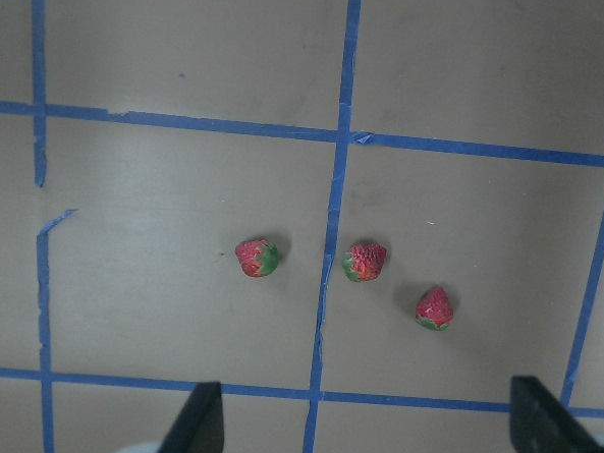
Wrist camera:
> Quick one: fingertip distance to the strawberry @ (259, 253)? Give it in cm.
22.9 centimetres
